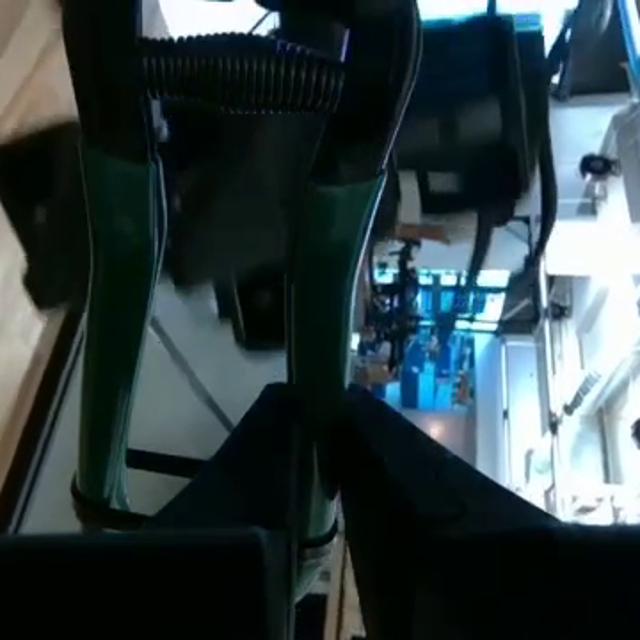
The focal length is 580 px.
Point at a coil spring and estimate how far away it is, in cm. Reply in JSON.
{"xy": [237, 72], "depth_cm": 7.9}
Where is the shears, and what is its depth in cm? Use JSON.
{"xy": [320, 294], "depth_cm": 9.1}
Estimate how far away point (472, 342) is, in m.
4.314
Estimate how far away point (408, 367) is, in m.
4.405
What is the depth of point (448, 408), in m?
4.247
